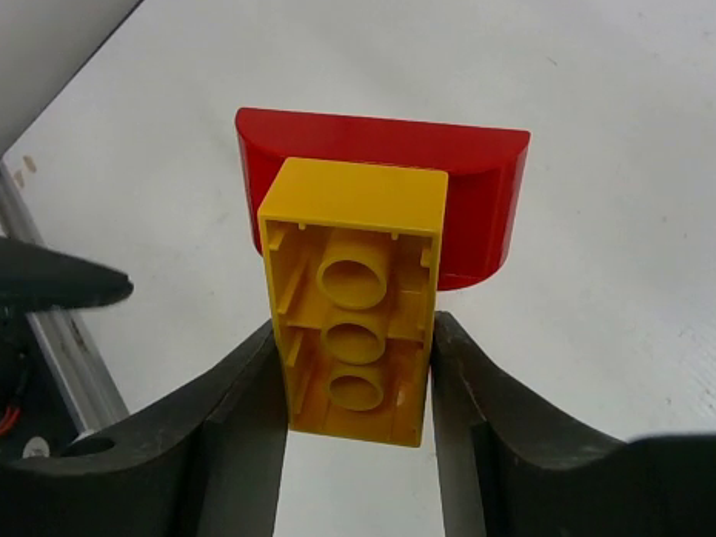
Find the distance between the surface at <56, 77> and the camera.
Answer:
~72.9cm
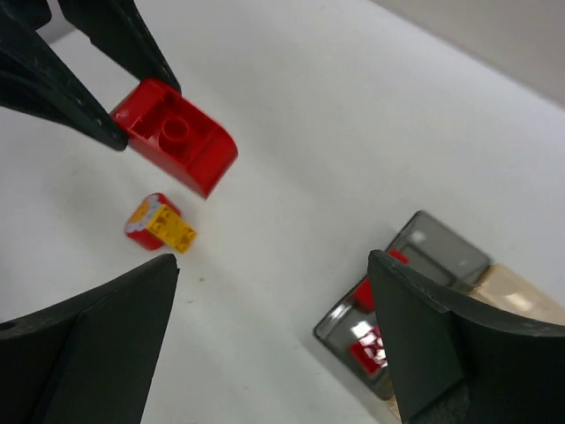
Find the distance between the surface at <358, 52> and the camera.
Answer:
~52.3cm
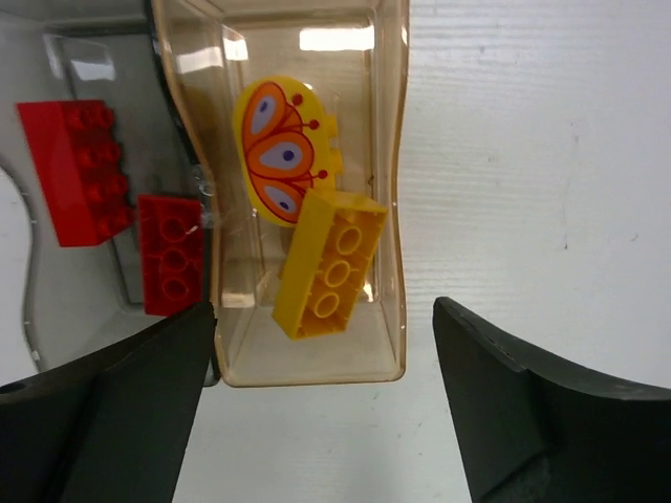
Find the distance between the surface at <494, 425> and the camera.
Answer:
~9.3cm
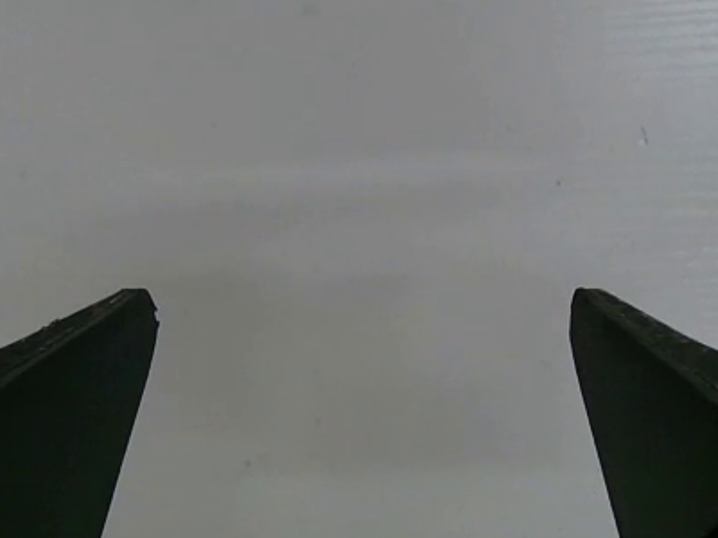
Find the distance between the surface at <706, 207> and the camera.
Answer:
~24.2cm
